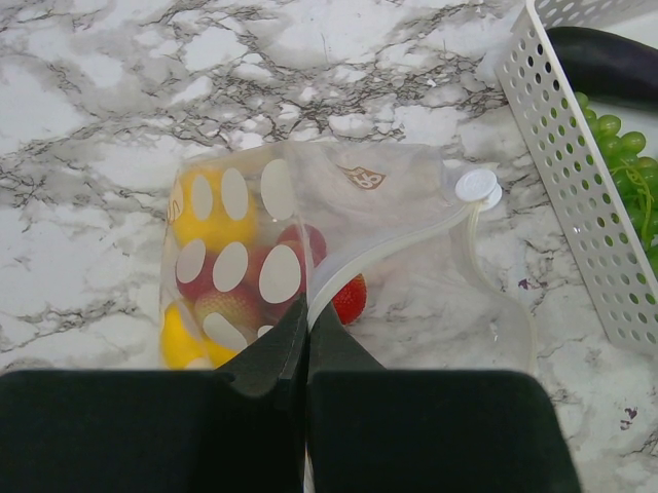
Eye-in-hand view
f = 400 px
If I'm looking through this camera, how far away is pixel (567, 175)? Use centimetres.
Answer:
31.4
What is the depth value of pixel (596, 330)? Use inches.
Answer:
13.3
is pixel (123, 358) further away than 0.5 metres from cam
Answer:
no
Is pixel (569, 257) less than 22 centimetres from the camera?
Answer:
no
